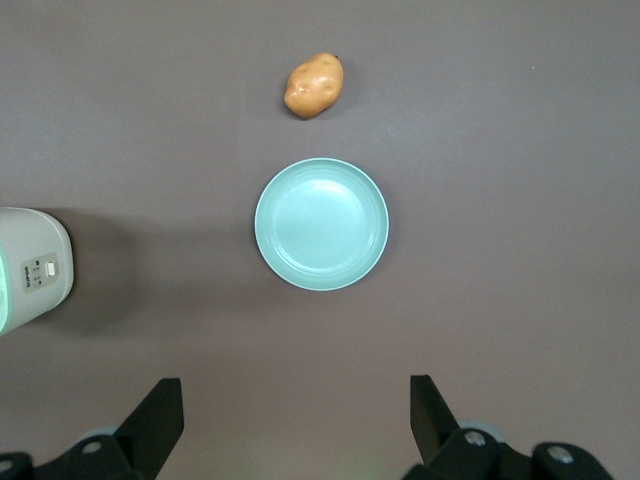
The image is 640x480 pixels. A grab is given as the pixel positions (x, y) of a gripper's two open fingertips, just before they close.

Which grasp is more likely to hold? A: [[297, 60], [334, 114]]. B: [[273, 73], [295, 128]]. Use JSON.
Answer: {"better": "A", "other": "slips"}

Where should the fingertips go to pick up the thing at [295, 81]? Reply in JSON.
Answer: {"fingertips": [[298, 61], [331, 115]]}

